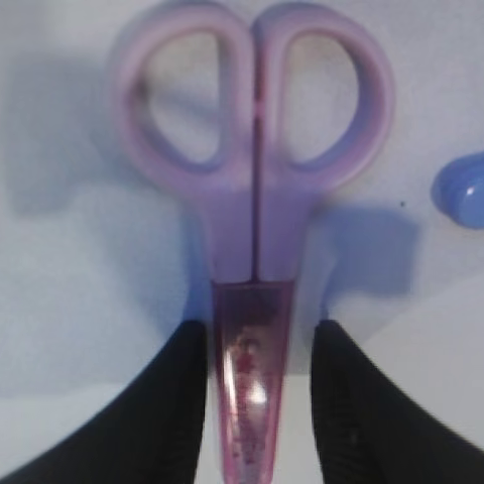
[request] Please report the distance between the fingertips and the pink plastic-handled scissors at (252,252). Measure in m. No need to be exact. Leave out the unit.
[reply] 0.03
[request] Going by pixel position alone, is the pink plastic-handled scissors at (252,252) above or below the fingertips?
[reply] above
